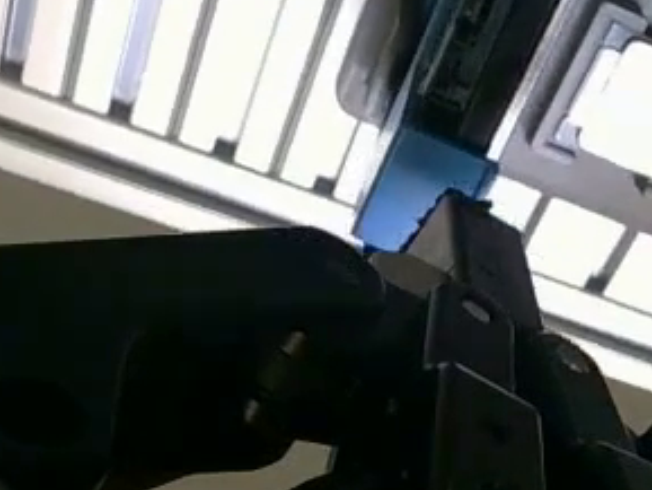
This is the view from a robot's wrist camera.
what depth is the spot at column 585, row 25 at
Give it in centimetres.
The camera is separated from the spot at column 585, row 25 by 29.9 cm.
In this picture, how far from the camera is the spot at column 549, row 68 in centimetres?
In this image, the depth of the spot at column 549, row 68 is roughly 30.8 cm.
I'd like to know the distance between the spot at column 585, row 25 and the spot at column 289, row 179. Give it in centimetres.
The direct distance between the spot at column 585, row 25 and the spot at column 289, row 179 works out to 12.5 cm.
distance the spot at column 549, row 68 and the spot at column 262, row 107
Give it in centimetres.
The spot at column 262, row 107 lies at a distance from the spot at column 549, row 68 of about 10.6 cm.
